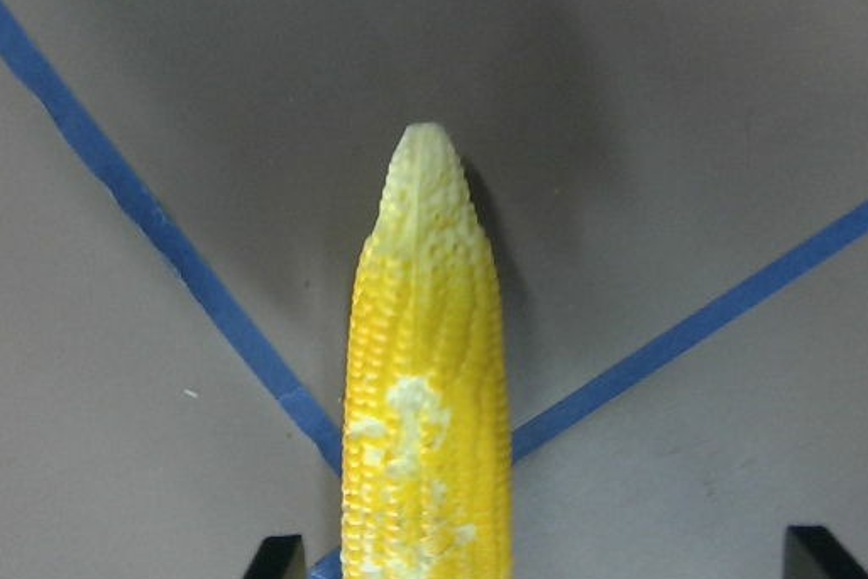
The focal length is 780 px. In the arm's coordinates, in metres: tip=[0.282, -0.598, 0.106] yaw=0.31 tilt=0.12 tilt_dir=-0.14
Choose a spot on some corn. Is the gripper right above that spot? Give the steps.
Corn: at (427, 442)
Going straight down, the gripper lands at: (498, 431)
Gap right in the image ≈ -0.021 m
Gap up in the image ≈ 0.000 m
Image right, in the arm's axes = (cos(yaw), sin(yaw)) = (cos(0.31), sin(0.31)) = (0.952, 0.305)
Image up, in the arm's axes = (-sin(yaw), cos(yaw)) = (-0.305, 0.952)
Move = gap right × image right + gap up × image up = -0.021 × (0.952, 0.305) + 0.000 × (-0.305, 0.952) = (-0.020, -0.006) m
New position = tip + move = (0.282, -0.598) + (-0.020, -0.006) = (0.262, -0.604) m
Distance to move = √((-0.020)² + (-0.006)²) = 0.021 m
Lined up (within 0.02 m)? 0.021 ≥ 0.02, so no
